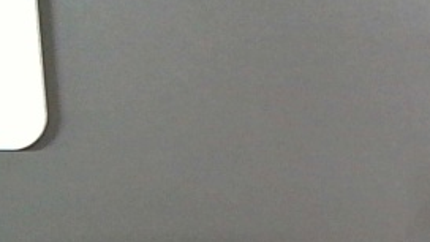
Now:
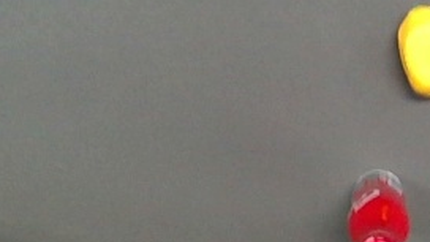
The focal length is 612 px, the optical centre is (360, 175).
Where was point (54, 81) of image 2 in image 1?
[119, 223]
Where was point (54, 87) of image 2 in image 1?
[118, 229]
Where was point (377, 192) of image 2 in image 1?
out of view
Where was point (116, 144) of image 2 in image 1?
out of view
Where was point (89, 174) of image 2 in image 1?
out of view
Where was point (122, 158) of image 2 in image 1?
out of view
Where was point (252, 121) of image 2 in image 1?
out of view
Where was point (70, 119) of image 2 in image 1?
out of view
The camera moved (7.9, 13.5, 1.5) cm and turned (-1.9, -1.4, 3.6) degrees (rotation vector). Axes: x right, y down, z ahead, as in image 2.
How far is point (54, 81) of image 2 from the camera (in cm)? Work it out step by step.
Match in image 1: (119, 223)
Lens distortion: small
With the camera's turn undone = (119, 223) rotated by (1.9, 1.4, -3.6) degrees = (139, 217)
Disparity in y = 217 − 81 = 136 px
Pixels from centre = 217 − 175 = 42 px
Depth = (focal length × move down − pixels from centre × move ahead) / disparity = (612 × 13.5 − 42 × 1.5) / 136 = (8262 − 63) / 136 = 8199 / 136 = 60.3 cm
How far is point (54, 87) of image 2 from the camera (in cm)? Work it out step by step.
Match in image 1: (118, 229)
Lens distortion: small
With the camera's turn undone = (118, 229) rotated by (1.9, 1.4, -3.6) degrees = (139, 223)
Disparity in y = 223 − 87 = 136 px
Pixels from centre = 223 − 175 = 48 px
Depth = (focal length × move down − pixels from centre × move ahead) / disparity = (612 × 13.5 − 48 × 1.5) / 136 = (8262 − 72) / 136 = 8190 / 136 = 60.2 cm
